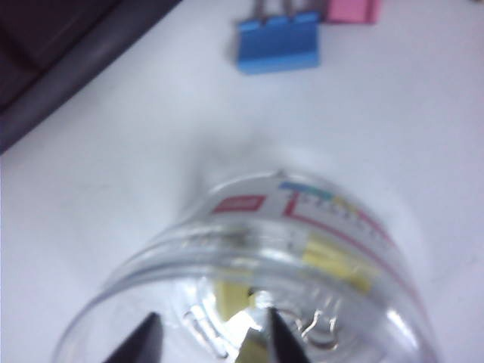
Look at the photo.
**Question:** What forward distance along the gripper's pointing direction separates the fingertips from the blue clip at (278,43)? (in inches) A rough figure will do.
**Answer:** 2

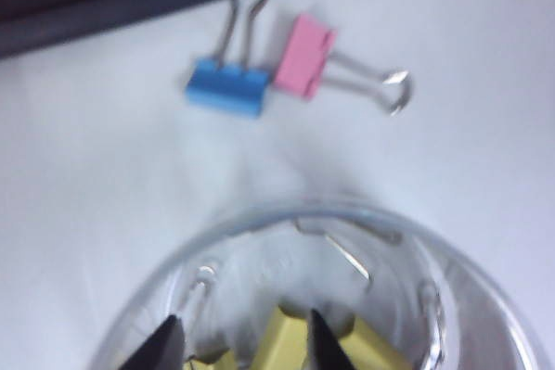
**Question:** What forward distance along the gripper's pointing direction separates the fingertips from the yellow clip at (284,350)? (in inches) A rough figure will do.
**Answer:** 1

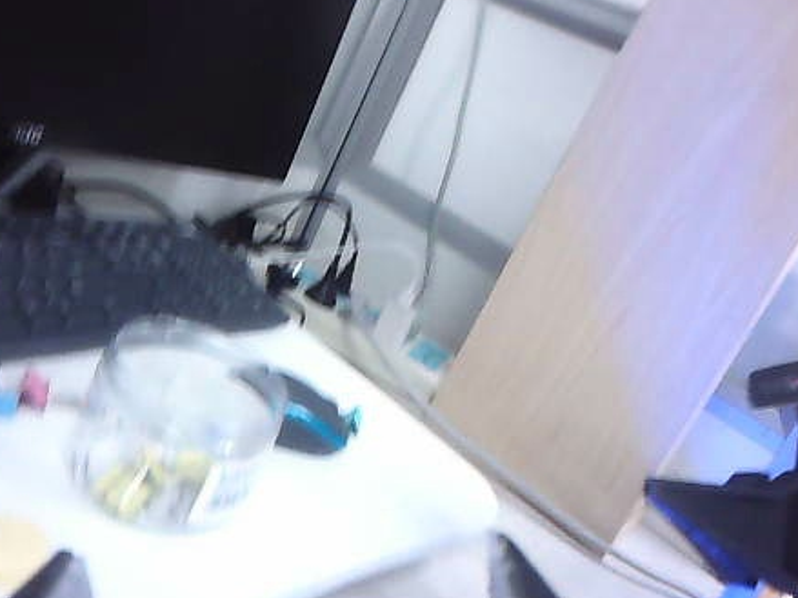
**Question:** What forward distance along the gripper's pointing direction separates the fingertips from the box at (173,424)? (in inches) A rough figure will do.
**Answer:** 9

